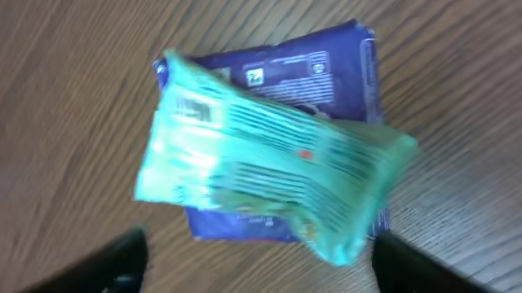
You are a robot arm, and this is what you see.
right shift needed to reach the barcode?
Nope.
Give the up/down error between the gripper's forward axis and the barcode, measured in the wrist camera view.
0.032 meters up.
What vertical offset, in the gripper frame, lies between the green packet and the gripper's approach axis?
0.008 meters up.
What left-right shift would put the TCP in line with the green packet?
0.007 meters to the left.
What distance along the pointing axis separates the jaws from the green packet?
0.051 meters.
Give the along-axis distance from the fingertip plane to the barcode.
0.058 meters.
